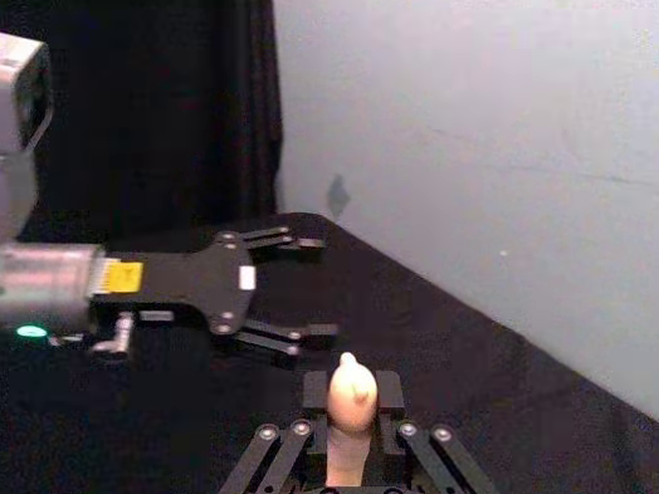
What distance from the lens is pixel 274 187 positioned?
971mm

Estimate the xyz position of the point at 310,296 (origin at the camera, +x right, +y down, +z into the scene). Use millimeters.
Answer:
(-23, 57, 583)

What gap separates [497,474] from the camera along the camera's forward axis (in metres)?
0.342

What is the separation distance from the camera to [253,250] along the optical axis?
34.6cm

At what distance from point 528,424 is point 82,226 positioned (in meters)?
0.791

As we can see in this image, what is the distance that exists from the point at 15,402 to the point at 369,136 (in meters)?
0.495

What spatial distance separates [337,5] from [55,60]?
459mm

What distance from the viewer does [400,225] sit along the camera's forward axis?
0.650 meters

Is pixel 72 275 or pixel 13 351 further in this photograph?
pixel 13 351

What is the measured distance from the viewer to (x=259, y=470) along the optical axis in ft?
0.398

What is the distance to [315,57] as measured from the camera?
75.4 centimetres

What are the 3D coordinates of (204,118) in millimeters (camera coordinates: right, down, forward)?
(-232, -238, 908)

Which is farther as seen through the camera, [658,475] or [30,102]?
[658,475]

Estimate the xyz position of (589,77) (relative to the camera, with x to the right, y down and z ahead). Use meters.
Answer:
(0.207, -0.136, 0.389)

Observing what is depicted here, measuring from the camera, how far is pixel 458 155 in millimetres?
533

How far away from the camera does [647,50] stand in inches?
13.73

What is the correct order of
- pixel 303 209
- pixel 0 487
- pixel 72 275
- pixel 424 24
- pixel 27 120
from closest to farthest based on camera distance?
pixel 27 120, pixel 72 275, pixel 0 487, pixel 424 24, pixel 303 209

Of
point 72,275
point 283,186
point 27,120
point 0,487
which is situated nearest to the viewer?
point 27,120

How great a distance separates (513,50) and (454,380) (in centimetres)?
30.1

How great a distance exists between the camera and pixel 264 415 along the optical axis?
1.294 feet

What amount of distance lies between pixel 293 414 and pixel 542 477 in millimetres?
184

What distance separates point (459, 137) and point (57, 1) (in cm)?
65.6

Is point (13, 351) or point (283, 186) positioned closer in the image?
point (13, 351)
